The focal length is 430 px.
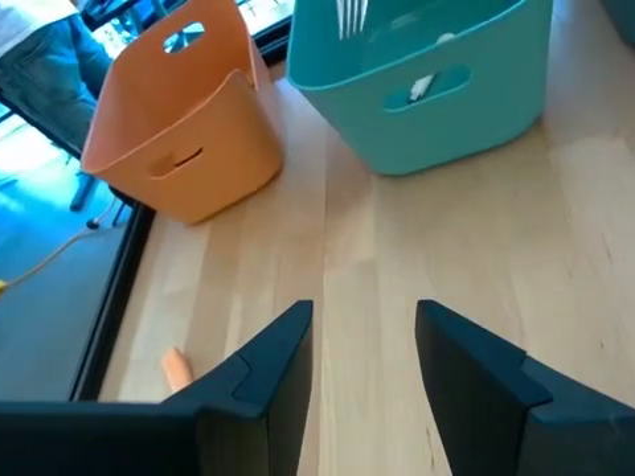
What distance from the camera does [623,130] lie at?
11.92 inches

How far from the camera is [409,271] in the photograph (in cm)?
32.7

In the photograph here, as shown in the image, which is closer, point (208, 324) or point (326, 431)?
point (326, 431)

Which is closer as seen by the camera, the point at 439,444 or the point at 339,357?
the point at 439,444

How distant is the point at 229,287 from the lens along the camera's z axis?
1.355 feet

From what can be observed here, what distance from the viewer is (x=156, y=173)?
0.42m

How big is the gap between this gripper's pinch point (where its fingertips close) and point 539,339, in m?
0.20

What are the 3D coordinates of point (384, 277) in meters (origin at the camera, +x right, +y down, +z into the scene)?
(0.052, 0.031, 0.335)

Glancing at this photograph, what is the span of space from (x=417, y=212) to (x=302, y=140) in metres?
0.19

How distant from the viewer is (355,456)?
10.78 inches

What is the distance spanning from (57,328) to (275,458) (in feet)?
8.41

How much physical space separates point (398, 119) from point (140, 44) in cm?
43.1

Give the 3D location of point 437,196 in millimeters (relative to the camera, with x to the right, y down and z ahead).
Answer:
(99, -34, 352)

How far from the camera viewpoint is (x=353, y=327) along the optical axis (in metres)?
0.33

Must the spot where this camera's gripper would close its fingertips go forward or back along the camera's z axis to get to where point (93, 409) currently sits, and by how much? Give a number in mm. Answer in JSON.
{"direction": "back", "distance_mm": 74}

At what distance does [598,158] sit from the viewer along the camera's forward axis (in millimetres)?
301

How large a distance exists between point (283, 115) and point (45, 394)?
2.07 metres

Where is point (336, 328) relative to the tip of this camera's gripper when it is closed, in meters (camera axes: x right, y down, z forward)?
(0.003, 0.050, 0.222)

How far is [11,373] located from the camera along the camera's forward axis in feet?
7.18

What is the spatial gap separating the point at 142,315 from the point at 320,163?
0.25 m

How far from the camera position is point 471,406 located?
7.4cm

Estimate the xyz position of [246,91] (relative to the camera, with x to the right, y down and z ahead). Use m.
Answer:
(-0.065, -0.134, 0.396)

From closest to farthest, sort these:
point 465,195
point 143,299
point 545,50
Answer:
point 545,50 < point 465,195 < point 143,299

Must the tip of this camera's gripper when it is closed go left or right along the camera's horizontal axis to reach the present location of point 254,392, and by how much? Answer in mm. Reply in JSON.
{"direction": "left", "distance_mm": 21}

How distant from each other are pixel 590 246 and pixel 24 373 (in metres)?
2.57

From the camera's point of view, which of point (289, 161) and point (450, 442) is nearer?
point (450, 442)

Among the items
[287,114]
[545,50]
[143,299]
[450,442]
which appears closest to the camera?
[450,442]
